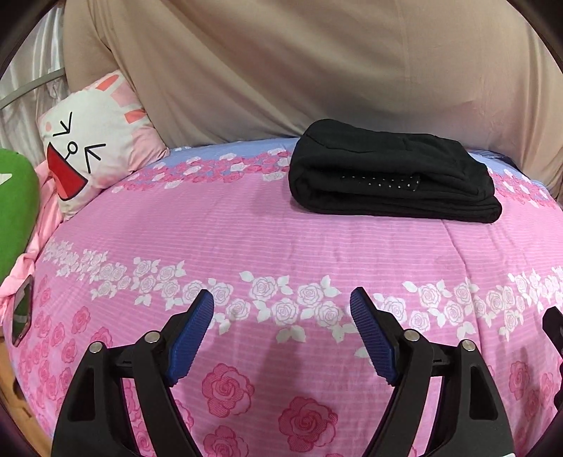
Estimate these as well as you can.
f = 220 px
Which of the surface at column 217, row 257 and the surface at column 165, row 182 is at the front, depth-wise? the surface at column 217, row 257
Quick one: the surface at column 362, row 244 nearer the lens than the surface at column 141, row 227? yes
Can you tell how far the surface at column 178, row 166 is from the camera? roughly 43.9 cm
Which sits closer to the camera, the surface at column 391, row 214 or the surface at column 225, row 413, in this frame? the surface at column 225, row 413
